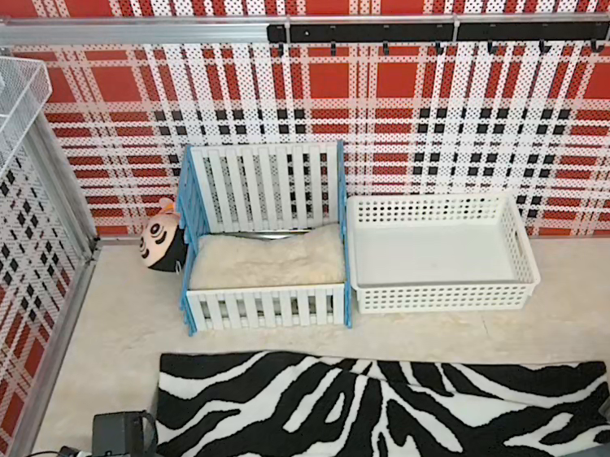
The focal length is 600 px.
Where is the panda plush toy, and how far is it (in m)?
(162, 244), 1.115 m
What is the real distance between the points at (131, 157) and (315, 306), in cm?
47.0
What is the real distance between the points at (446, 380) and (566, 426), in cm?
19.9
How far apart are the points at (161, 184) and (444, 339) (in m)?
0.644
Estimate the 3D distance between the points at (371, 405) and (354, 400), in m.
0.030
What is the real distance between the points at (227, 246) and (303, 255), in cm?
15.1
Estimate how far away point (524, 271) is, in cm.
111.7
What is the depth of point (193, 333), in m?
1.086
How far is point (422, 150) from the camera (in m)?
1.144
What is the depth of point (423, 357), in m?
1.060
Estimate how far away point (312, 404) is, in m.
0.962
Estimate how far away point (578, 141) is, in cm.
111.4
